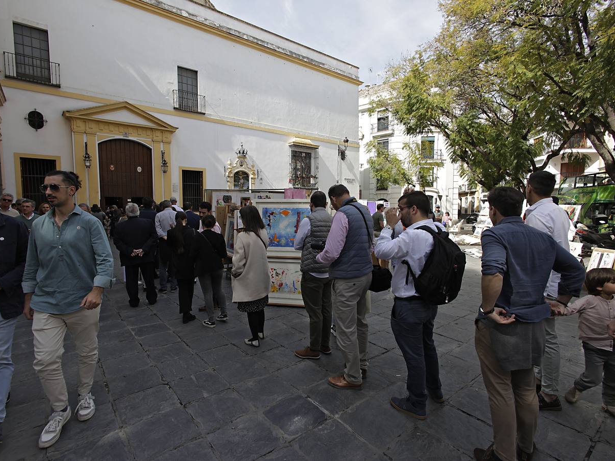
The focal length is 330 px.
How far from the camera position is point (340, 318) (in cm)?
292

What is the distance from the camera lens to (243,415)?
2.64 m

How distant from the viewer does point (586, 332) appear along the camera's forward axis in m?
2.65

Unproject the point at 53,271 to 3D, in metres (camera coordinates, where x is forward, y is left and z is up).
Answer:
(2.43, 1.85, -0.30)

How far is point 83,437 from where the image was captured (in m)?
2.39

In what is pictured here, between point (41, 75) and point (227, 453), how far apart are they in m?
14.8

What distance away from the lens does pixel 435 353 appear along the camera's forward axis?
2786mm

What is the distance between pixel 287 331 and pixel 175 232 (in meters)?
2.29

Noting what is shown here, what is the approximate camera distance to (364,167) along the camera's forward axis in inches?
1220

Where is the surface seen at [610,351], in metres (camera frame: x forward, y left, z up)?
(2.55, -2.33, -0.93)

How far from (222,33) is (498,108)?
41.5 feet

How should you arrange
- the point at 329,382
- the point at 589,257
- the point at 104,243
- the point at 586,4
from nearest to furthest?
the point at 104,243
the point at 329,382
the point at 586,4
the point at 589,257

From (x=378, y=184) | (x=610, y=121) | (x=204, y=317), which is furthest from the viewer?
(x=378, y=184)

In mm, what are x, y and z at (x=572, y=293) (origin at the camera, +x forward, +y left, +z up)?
(2218, -1770, -423)

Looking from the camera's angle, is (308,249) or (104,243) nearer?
(104,243)

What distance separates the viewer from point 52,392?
2.41 meters

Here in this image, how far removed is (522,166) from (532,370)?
10.6 meters

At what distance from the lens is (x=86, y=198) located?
12566mm

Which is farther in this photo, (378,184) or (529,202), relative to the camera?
(378,184)

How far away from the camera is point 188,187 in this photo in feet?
50.2

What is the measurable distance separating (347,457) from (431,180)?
91.6 ft

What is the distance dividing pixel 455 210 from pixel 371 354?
28158 millimetres

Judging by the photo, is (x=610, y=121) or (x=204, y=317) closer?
(x=204, y=317)
